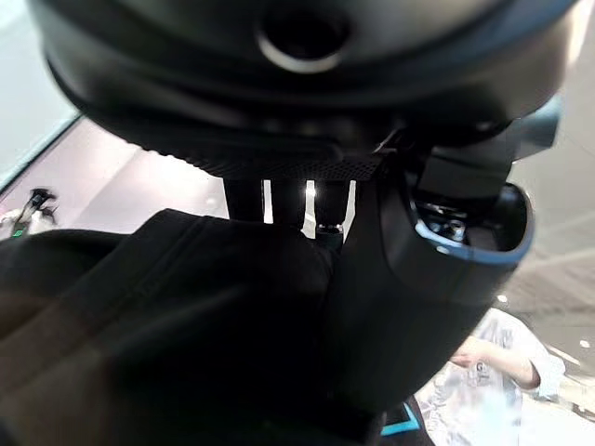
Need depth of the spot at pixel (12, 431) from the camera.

about 7.0 centimeters

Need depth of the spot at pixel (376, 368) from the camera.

about 7.6 centimeters

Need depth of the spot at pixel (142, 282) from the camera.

about 8.9 centimeters

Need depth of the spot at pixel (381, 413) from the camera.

about 8.9 centimeters

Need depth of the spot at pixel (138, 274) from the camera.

about 9.0 centimeters

